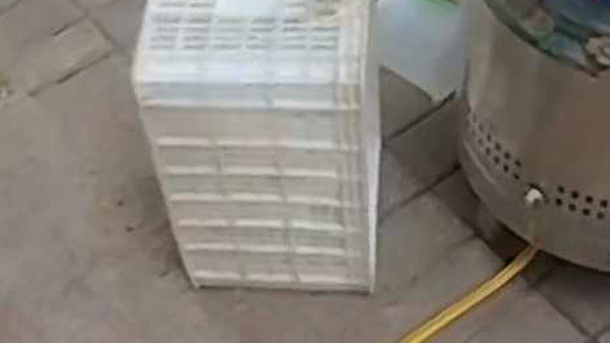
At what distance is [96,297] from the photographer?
5.632 feet

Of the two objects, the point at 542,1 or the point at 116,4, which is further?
the point at 116,4

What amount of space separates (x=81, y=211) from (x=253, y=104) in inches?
21.94

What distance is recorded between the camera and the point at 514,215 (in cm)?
157.6

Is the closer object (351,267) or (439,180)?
(351,267)

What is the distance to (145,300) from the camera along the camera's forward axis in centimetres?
169.3

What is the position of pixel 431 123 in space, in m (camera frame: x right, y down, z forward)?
(0.226, -0.086, 1.876)

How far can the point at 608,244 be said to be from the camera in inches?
58.96

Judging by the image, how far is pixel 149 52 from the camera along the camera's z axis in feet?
4.519

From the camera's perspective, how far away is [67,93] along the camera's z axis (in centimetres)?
203.3

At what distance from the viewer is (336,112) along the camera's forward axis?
134.7cm

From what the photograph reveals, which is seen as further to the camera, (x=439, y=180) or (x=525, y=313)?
(x=439, y=180)

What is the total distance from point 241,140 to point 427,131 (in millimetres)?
561

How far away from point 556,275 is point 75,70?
1.013 m

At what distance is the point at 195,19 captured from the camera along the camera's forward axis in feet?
4.571

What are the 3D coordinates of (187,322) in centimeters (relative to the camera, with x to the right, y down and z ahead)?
(-18.5, 23.9, 167.5)

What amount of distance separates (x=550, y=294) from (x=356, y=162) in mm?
459

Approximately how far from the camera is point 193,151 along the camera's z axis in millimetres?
1450

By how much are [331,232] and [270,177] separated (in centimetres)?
15.5

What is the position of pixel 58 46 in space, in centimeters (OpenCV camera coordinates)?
(-48.9, -24.7, 211.7)

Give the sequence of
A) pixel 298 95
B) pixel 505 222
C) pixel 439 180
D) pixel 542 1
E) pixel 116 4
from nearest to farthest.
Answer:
pixel 542 1 < pixel 298 95 < pixel 505 222 < pixel 439 180 < pixel 116 4

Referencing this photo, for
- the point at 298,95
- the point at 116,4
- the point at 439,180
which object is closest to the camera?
the point at 298,95

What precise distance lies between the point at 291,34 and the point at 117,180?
2.096 ft
